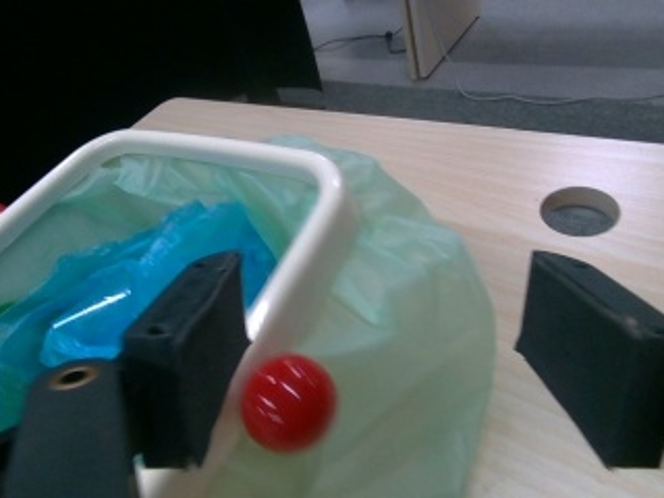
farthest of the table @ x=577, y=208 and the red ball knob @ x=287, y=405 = the table
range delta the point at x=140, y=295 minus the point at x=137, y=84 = -46 in
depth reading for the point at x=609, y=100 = 54 in
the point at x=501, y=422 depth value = 9 in
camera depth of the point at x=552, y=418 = 9 in
